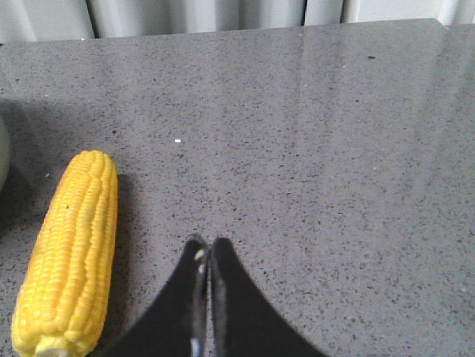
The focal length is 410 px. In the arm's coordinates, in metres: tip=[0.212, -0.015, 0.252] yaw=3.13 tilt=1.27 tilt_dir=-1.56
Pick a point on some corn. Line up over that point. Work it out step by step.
Corn: pixel (69, 256)
Spot straight below the gripper: below the picture
Error right in the picture ~ -0.086 m
Error up in the picture ~ 0.082 m
Picture right, in the arm's axes = (cos(yaw), sin(yaw)) = (cos(3.13), sin(3.13)) = (-1.000, 0.012)
Picture up, in the arm's axes = (-sin(yaw), cos(yaw)) = (-0.012, -1.000)
Move = error right * picture right + error up * picture up = -0.086 * (-1.000, 0.012) + 0.082 * (-0.012, -1.000) = (0.085, -0.083) m
Target = tip + move = (0.212, -0.015) + (0.085, -0.083) = (0.297, -0.098) m
Length of the move = sqrt(0.085**2 + (-0.083)**2) = 0.119 m
Lined up before the move (within 0.02 m)? 0.119 >= 0.02, so no
